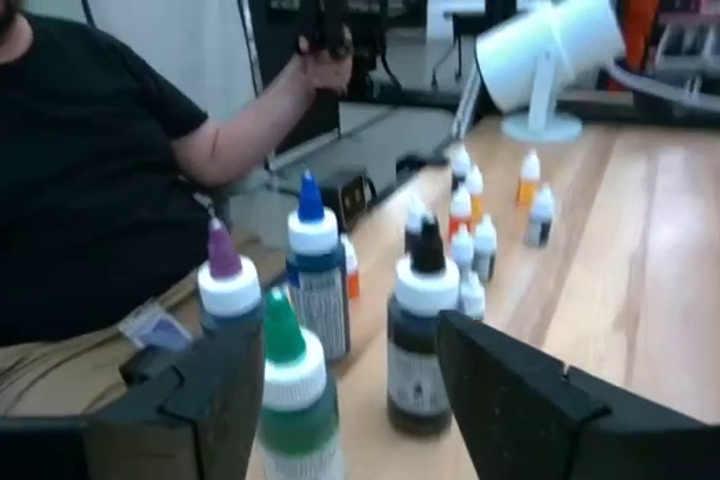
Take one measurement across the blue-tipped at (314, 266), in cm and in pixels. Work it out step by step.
Real size ≈ 3.4 cm
Endpoints: (286, 267), (345, 265)
Size in the image = sqrt((345 - 286)^2 + (267 - 265)^2) = 59 px
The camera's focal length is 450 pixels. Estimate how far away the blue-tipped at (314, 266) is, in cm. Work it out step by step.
Distance from the camera = focal length * real size / size in the image = 450 * 3.4 / 59 = 25.9 cm
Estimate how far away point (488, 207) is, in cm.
44.9
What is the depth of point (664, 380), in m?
0.252
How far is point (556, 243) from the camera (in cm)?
38.1
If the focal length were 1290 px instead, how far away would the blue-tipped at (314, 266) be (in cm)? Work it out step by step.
Distance from the camera = focal length * real size / size in the image = 1290 * 3.4 / 59 = 74.3 cm
